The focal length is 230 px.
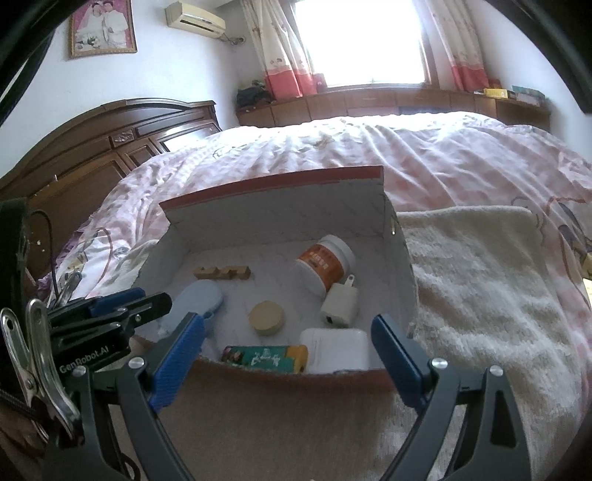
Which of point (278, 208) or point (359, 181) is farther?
point (278, 208)

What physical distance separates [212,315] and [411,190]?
1.004ft

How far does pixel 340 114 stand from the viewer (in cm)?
186.3

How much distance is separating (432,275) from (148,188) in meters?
0.759

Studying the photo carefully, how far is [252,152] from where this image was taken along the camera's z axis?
58.0 cm

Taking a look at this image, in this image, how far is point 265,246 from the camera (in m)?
0.281

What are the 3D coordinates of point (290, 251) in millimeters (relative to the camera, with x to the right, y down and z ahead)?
(5, -2, 260)

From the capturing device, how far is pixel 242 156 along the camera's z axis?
583mm

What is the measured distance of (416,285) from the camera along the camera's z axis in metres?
0.131

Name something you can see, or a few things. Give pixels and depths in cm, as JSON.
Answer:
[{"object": "bed", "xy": [426, 148], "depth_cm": 34.1}, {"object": "open cardboard box", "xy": [274, 207], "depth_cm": 24.1}]

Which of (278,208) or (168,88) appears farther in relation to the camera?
(168,88)

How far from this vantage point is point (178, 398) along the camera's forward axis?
16.4cm

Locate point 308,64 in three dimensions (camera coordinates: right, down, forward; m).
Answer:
(0.252, -2.132, 1.902)

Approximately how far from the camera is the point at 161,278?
0.266 metres

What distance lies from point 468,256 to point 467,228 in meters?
0.043

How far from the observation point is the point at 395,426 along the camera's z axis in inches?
4.31

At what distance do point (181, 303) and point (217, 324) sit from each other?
4.3 cm

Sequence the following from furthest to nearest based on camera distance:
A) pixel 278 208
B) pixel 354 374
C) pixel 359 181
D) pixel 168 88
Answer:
pixel 168 88, pixel 278 208, pixel 359 181, pixel 354 374
